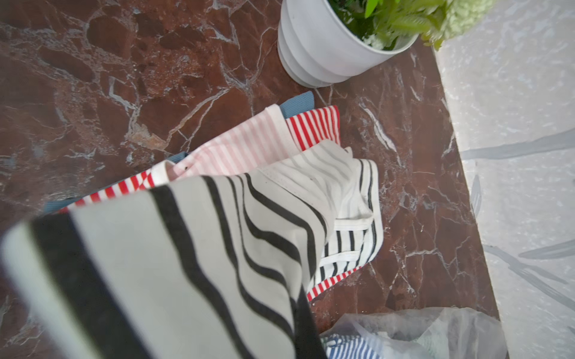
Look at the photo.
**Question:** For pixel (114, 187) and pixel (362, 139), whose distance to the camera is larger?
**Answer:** pixel (362, 139)

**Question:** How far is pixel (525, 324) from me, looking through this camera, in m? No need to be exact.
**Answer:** 0.44 metres

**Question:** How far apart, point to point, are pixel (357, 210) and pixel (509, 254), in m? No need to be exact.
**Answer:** 0.45 metres

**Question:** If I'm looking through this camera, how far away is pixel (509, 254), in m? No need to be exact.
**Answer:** 0.42 metres

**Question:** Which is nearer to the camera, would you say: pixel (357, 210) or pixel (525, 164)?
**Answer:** pixel (357, 210)

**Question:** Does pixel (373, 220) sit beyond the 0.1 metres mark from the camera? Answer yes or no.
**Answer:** yes

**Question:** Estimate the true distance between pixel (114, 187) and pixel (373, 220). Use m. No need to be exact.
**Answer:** 0.25 metres

